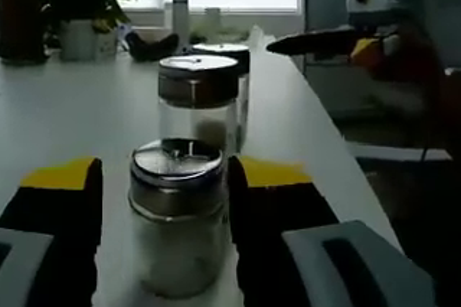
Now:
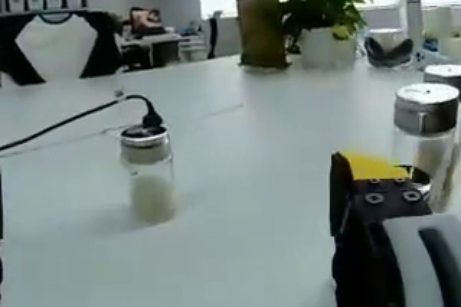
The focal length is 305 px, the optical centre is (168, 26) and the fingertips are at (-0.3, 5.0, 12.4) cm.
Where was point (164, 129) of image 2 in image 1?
out of view
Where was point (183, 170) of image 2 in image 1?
out of view
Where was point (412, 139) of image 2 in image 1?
[184, 111]
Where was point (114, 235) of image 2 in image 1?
out of view
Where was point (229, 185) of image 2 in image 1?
out of view
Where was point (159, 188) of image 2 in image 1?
out of view
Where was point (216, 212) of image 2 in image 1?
out of view
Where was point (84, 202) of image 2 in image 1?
out of view
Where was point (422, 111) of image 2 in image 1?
[194, 79]
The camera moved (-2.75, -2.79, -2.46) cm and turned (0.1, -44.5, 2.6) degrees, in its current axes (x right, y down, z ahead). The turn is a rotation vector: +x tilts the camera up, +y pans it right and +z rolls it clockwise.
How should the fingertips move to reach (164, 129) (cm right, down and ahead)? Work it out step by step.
Same point in image 1: out of view, so can't triangulate
Estimated depth: about 26.1 cm
Right of the camera: about -0.3 cm
Down from the camera: about 9.2 cm
Offset = (right, down, depth) - fingertips = (-0.3, 9.2, 26.1) - (-0.3, 5.0, 12.4) = (0.0, 4.2, 13.7) cm
Would closing now pinch that exact spot? no
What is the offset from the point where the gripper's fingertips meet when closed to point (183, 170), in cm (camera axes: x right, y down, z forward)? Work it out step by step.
Same point in image 1: out of view, so can't triangulate
Estimated depth: about 34.7 cm
Right of the camera: about 1.9 cm
Down from the camera: about 17.9 cm
Offset = (right, down, depth) - fingertips = (1.9, 17.9, 34.7) - (-0.3, 5.0, 12.4) = (2.2, 12.9, 22.3) cm
Would closing now pinch that exact spot? no
